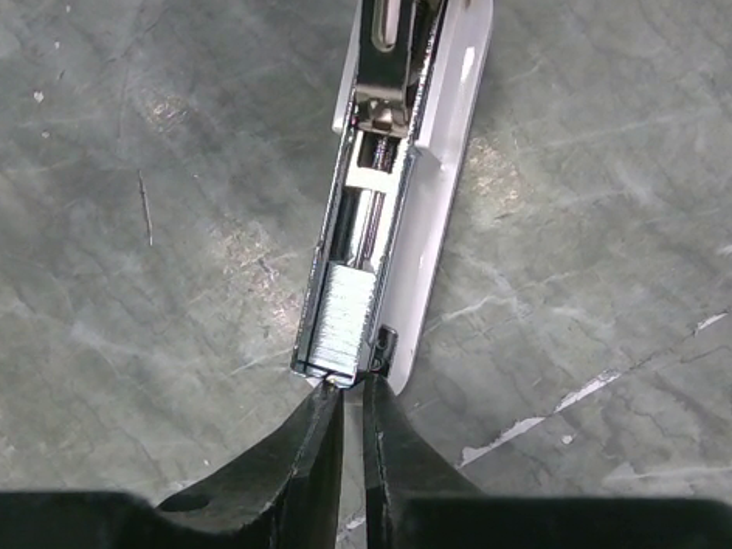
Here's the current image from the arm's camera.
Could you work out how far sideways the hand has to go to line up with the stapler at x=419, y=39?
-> 0.6 inches right
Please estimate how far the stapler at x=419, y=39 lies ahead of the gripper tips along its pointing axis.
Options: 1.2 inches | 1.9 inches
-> 1.9 inches
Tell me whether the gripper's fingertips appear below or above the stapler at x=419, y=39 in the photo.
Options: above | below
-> below
